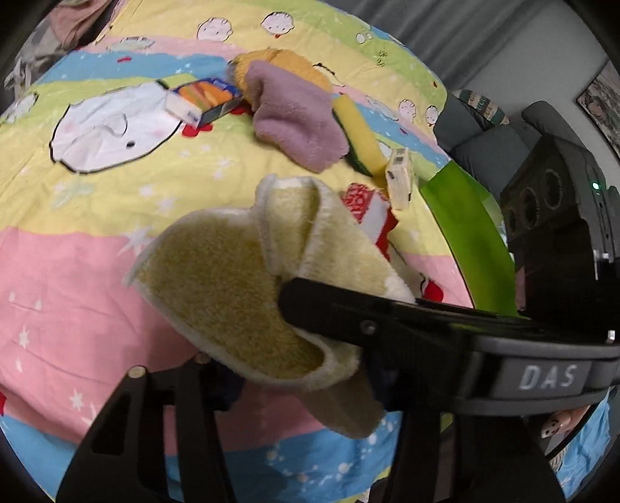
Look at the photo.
What's farther from the viewpoint: the spot at x=202, y=319 or the spot at x=259, y=391?
spot at x=259, y=391

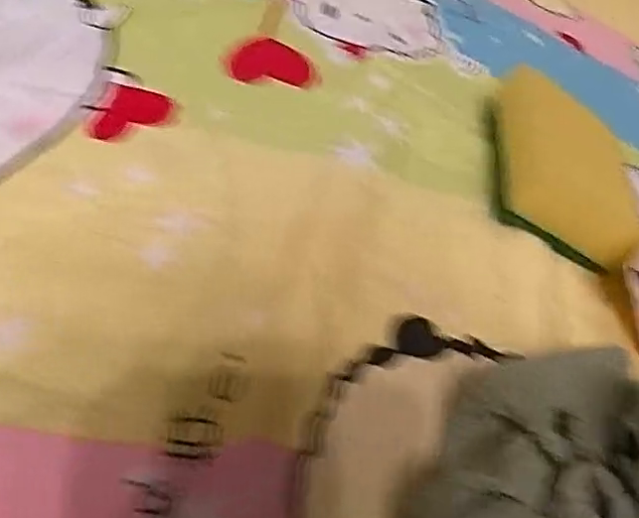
What's farther from the viewpoint: the spot at x=170, y=149 or the spot at x=61, y=1?
spot at x=61, y=1

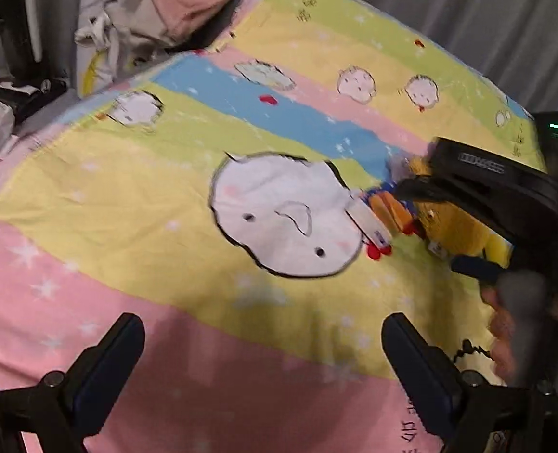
What's farther from the viewpoint: the spot at x=253, y=346 or the spot at x=437, y=107?
spot at x=437, y=107

